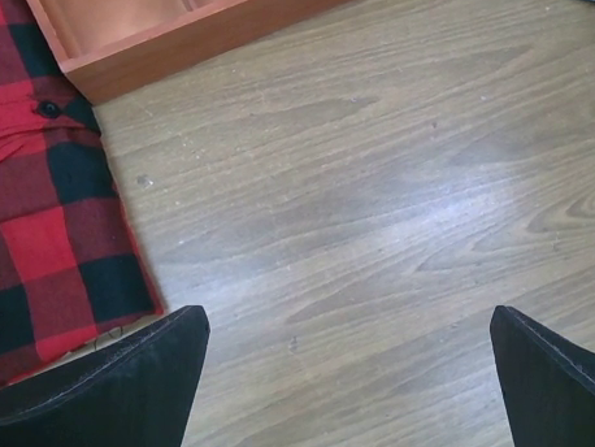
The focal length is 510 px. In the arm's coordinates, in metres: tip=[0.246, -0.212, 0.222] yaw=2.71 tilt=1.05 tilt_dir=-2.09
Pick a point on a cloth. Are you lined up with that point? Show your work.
Cloth: pixel (47, 270)
Spot straight below the gripper: (318, 331)
Offset right in the picture ≈ -0.168 m
Offset up in the picture ≈ 0.037 m
Picture right, in the arm's axes = (cos(yaw), sin(yaw)) = (cos(2.71), sin(2.71)) = (-0.908, 0.418)
Picture up, in the arm's axes = (-sin(yaw), cos(yaw)) = (-0.418, -0.908)
Move = offset right · picture right + offset up · picture up = -0.168 · (-0.908, 0.418) + 0.037 · (-0.418, -0.908) = (0.137, -0.104) m
New position = tip + move = (0.246, -0.212) + (0.137, -0.104) = (0.383, -0.316) m
Length of the move = √(0.137² + (-0.104)²) = 0.172 m
Lined up (within 0.02 m)? 0.172 ≥ 0.02, so no
